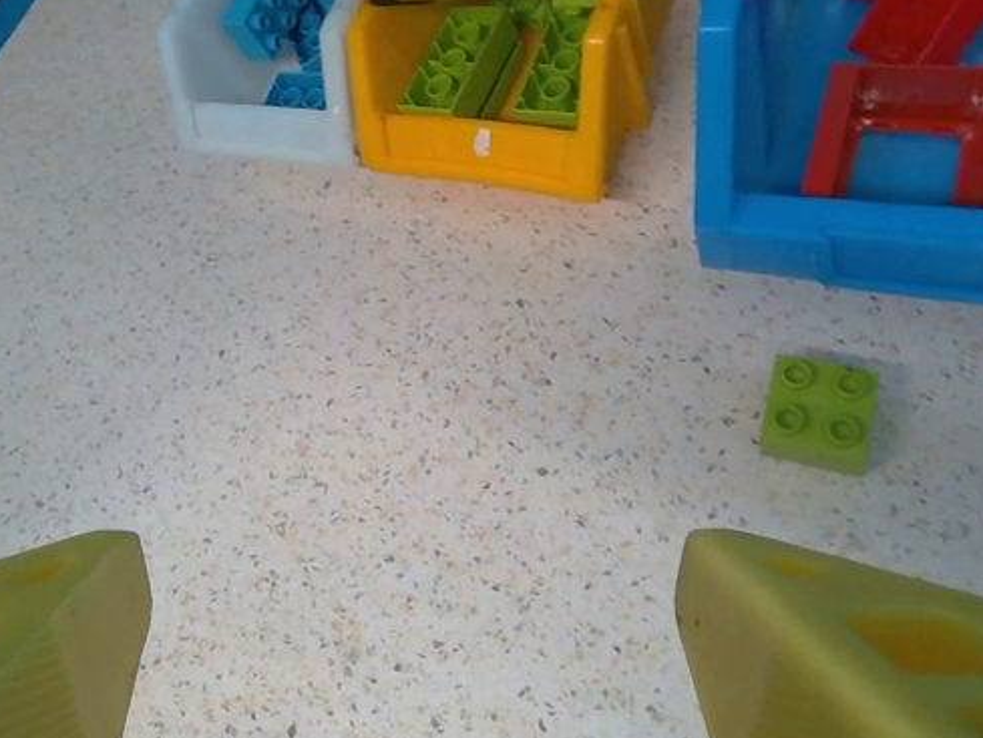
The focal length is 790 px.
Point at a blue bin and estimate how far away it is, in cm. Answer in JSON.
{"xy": [778, 19], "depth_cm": 29.4}
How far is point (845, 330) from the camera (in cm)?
28.3
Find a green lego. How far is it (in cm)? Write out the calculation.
Location: (819, 421)
Edges: (811, 464), (830, 365)
Apparent size = sqrt((830 - 811)**2 + (464 - 365)**2) = 101 px
Physical size ~ 3.3 cm
Depth = focal length * physical size / apparent size = 790 * 3.3 / 101 = 25.8 cm
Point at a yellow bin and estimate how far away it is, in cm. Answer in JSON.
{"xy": [567, 163], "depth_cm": 32.1}
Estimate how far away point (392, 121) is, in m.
0.361
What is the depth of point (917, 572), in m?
0.242
